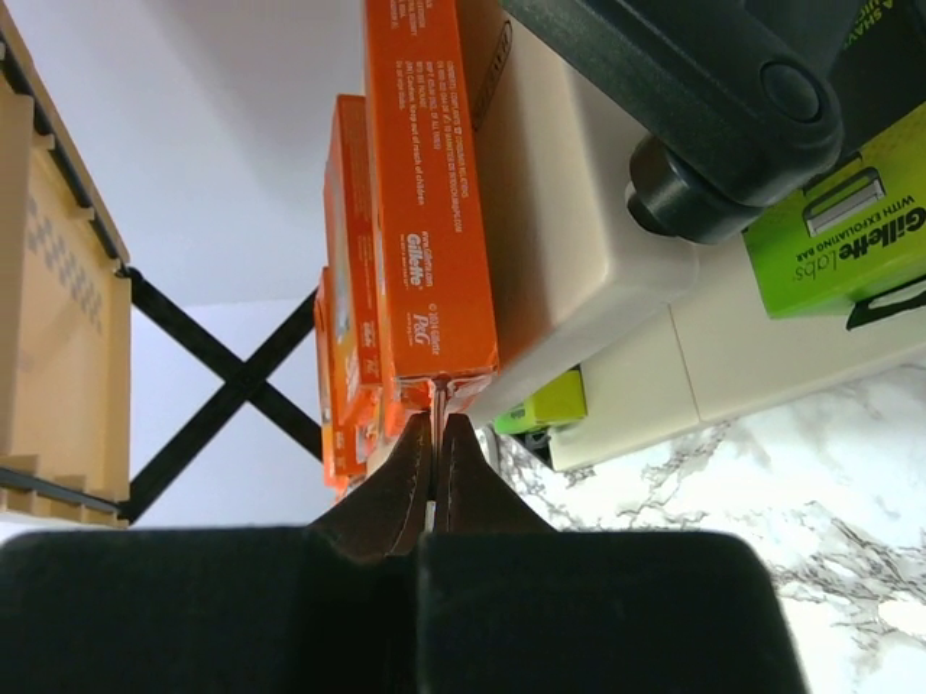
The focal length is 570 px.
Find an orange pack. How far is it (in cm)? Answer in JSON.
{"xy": [349, 206], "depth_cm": 30.8}
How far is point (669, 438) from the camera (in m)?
0.438
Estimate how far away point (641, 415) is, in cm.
44.4
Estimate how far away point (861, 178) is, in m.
0.215
